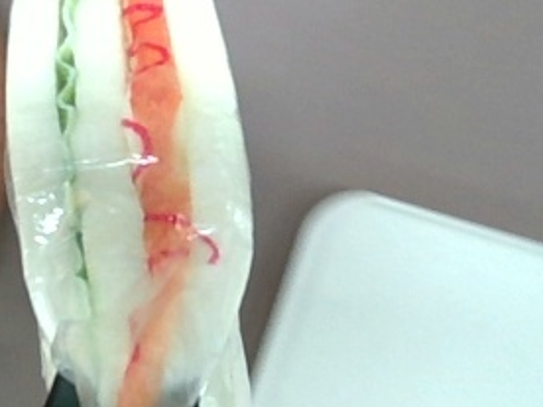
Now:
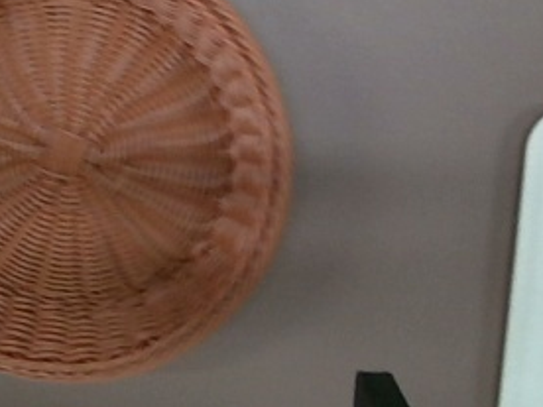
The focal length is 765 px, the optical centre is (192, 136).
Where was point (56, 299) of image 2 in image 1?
out of view
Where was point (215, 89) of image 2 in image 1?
out of view
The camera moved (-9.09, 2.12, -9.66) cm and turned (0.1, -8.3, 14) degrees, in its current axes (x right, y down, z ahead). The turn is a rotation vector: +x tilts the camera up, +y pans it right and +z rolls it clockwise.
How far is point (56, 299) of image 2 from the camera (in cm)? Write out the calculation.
Match in image 1: out of view, so can't triangulate
Depth by eye ~ 54.2 cm
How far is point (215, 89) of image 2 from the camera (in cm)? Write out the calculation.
Match in image 1: out of view, so can't triangulate
Depth by eye ~ 51.0 cm
